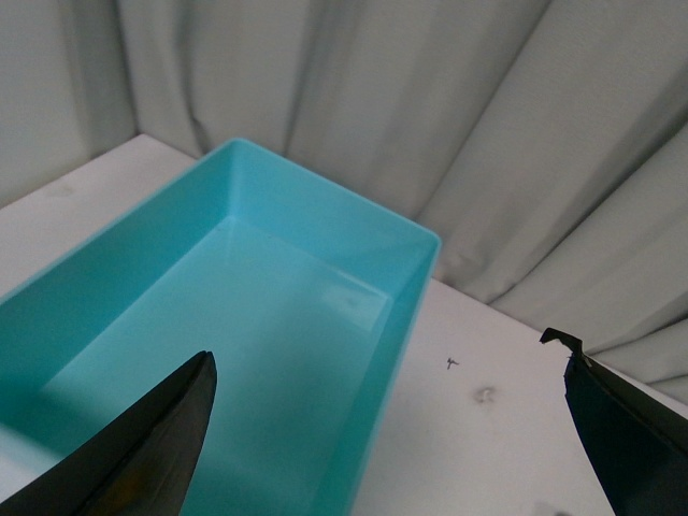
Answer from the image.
What distance separates the teal bin located at (421, 245) from the camera, in mm?
426 mm
What's the straight distance from pixel (512, 167) over to the teal bin located at (421, 245), in mm?
109 mm
Please report the distance between the lens and pixel (472, 111). Measure in mm.
370 mm
I'm trying to tell which is farther from the camera, pixel (91, 65) or pixel (512, 167).
pixel (91, 65)
